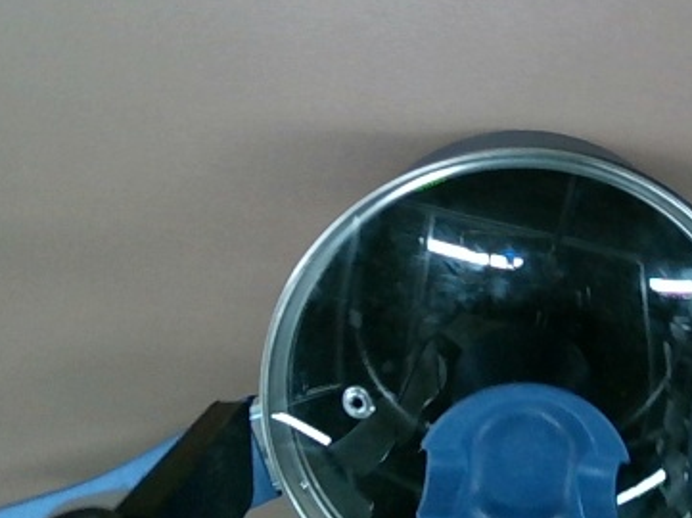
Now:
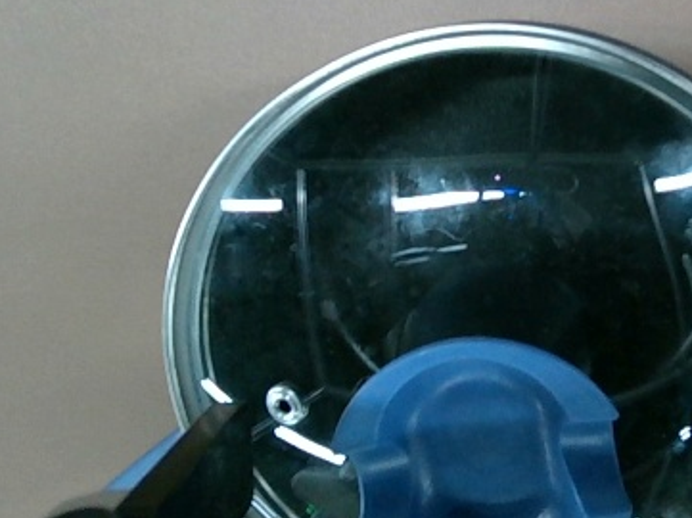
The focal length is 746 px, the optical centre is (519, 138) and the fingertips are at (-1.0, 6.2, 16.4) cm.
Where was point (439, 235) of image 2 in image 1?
[478, 291]
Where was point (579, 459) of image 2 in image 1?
[588, 484]
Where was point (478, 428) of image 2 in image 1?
[523, 449]
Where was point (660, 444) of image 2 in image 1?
[626, 481]
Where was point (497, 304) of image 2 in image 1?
[532, 356]
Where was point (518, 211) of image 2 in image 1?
[540, 281]
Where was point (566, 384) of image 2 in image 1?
[597, 427]
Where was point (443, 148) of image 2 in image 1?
[489, 222]
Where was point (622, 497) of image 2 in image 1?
[613, 517]
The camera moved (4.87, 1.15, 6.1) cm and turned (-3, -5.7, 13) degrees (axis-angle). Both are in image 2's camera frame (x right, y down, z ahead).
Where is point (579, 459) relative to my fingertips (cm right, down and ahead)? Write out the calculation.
Same point in image 1: (588, 484)
Lens distortion: small
Without the rotation = (588, 484) rotated by (3, 5.7, -13) degrees = (733, 412)
Parallax in x = 733 - 579 = 154 px
Pixels from centre = 733 - 519 = 214 px
Depth = (focal length * move right - pixels from centre * move ahead) / parallax = (746 * 4.87 - 214 * 6.1) / 154 = (3633.02 - 1305.4) / 154 = 2327.62 / 154 = 15.1 cm
Right of the camera = (x - centre x) * depth / focal length = (579 - 519) * 15.1 / 746 = 1.2 cm
Down from the camera = (y - centre y) * depth / focal length = (459 - 138) * 15.1 / 746 = 6.5 cm
Offset = (right, down, depth) - fingertips = (1.2, 6.5, 15.1) - (-1.0, 6.2, 16.4) = (2.2, 0.3, -1.3) cm
Between the fingers? maybe
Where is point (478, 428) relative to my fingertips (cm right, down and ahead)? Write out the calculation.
Same point in image 1: (523, 449)
Lens distortion: small
Without the rotation = (523, 449) rotated by (3, 5.7, -13) degrees = (661, 390)
Parallax in x = 661 - 478 = 183 px
Pixels from centre = 661 - 519 = 142 px
Depth = (focal length * move right - pixels from centre * move ahead) / parallax = (746 * 4.87 - 142 * 6.1) / 183 = (3633.02 - 866.2) / 183 = 2766.82 / 183 = 15.1 cm
Right of the camera = (x - centre x) * depth / focal length = (478 - 519) * 15.1 / 746 = -0.8 cm
Down from the camera = (y - centre y) * depth / focal length = (428 - 138) * 15.1 / 746 = 5.9 cm
Offset = (right, down, depth) - fingertips = (-0.8, 5.9, 15.1) - (-1.0, 6.2, 16.4) = (0.2, -0.3, -1.3) cm
Between the fingers? yes
